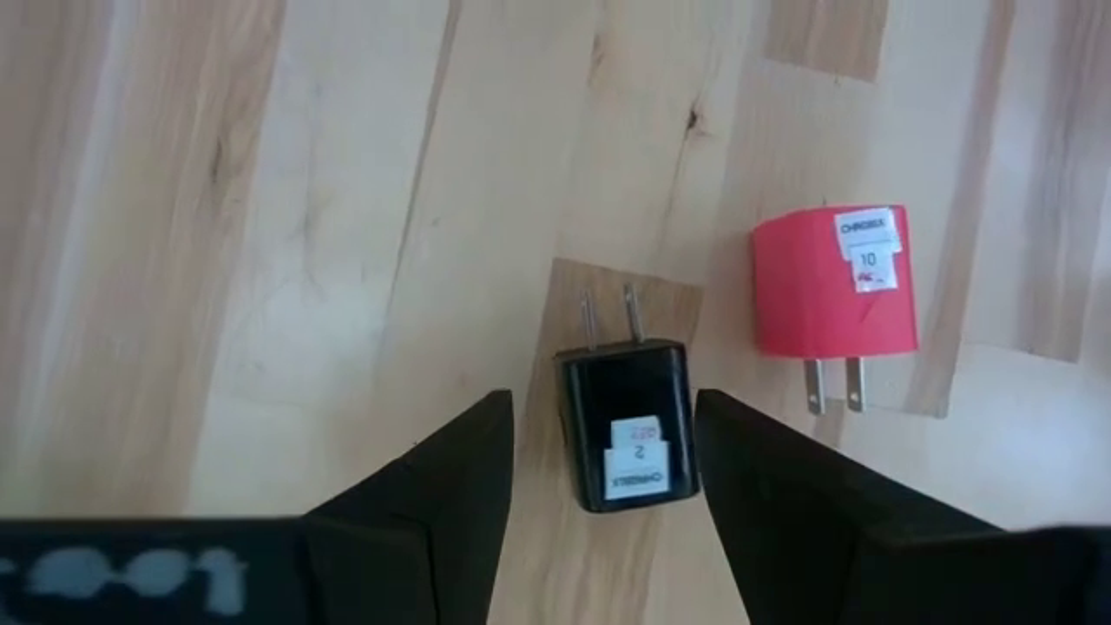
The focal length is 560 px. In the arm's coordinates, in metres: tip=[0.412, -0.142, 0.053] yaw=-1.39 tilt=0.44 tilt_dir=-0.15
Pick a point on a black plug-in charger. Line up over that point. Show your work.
Black plug-in charger: pixel (622, 379)
Going straight down, the gripper lands at: (585, 404)
Gap right in the image ≈ 0.009 m
Gap up in the image ≈ 0.005 m
Image right, in the arm's axes = (cos(yaw), sin(yaw)) = (cos(-1.39), sin(-1.39)) = (0.180, -0.984)
Image up, in the arm's axes = (-sin(yaw), cos(yaw)) = (0.984, 0.180)
Move = gap right × image right + gap up × image up = 0.009 × (0.180, -0.984) + 0.005 × (0.984, 0.180) = (0.007, -0.008) m
Goal = tip + move = (0.412, -0.142) + (0.007, -0.008) = (0.419, -0.150) m
Length of the move = √(0.007² + (-0.008)²) = 0.011 m
Lined up before the move (within 0.02 m)? 0.011 < 0.02, so yes
